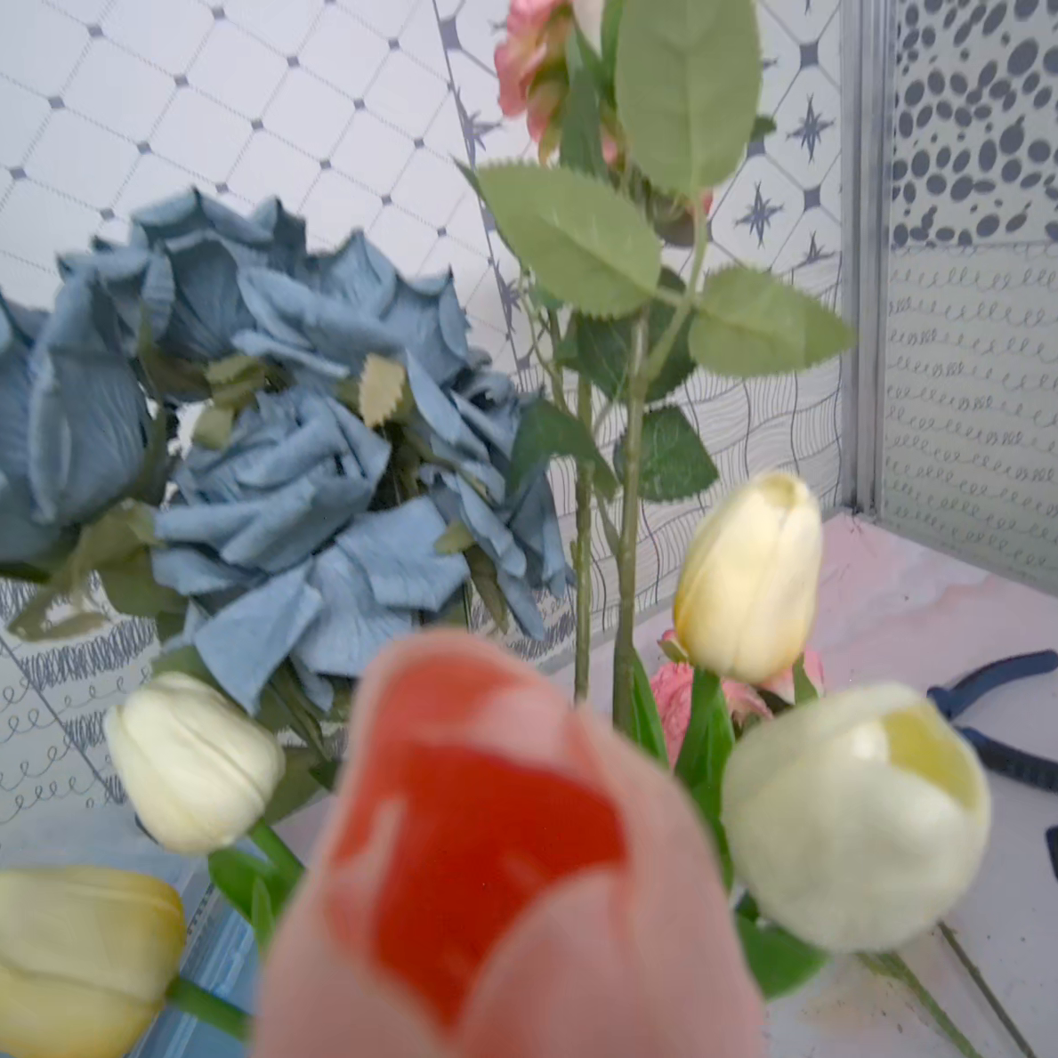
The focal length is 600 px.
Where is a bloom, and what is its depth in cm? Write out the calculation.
Pixel: (855, 787)
Edge pixels: (740, 878), (978, 762)
Span in pixels = √((978 − 740)² + (878 − 762)²) = 265 px
Physical span ≈ 4.2 cm
Distance from the camera = focal length × physical span / span in pixels = 600 × 4.2 / 265 = 9.5 cm
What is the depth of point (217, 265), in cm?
16.9
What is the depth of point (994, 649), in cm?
48.3
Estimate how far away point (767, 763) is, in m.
0.101
